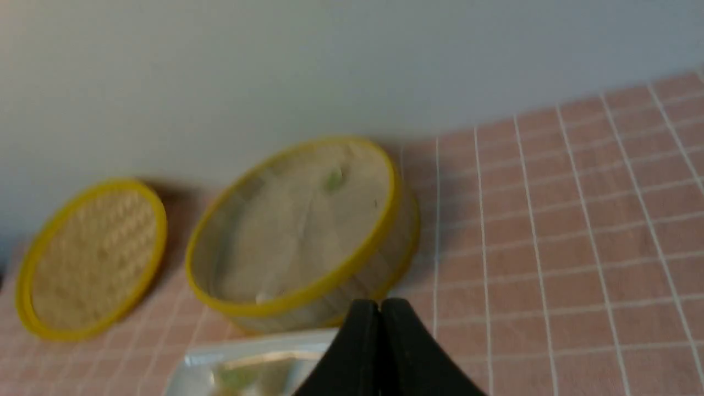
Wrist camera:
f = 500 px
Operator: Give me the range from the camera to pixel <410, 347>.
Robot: The depth is 9.0 cm.
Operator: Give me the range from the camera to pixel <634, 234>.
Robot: The depth is 43.9 cm.
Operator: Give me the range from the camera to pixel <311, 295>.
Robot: The depth is 45.9 cm.
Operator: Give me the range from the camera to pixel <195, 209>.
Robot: The depth is 77.9 cm.
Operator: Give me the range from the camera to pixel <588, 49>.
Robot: The depth is 54.3 cm.
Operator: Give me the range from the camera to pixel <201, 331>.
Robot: The depth is 58.1 cm.
